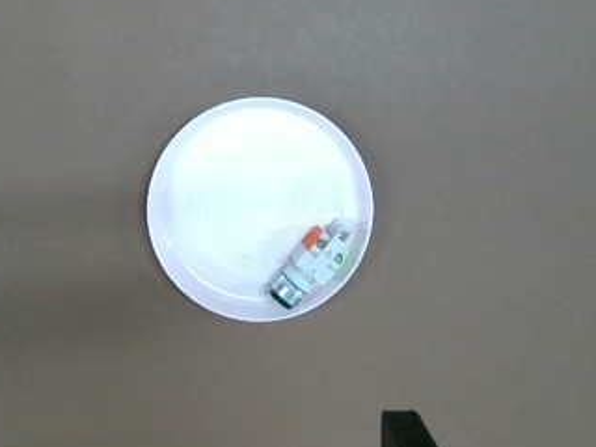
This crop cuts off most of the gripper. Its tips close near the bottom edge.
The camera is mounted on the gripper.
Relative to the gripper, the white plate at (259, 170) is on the right.
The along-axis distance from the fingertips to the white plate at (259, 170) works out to 17.3 inches.
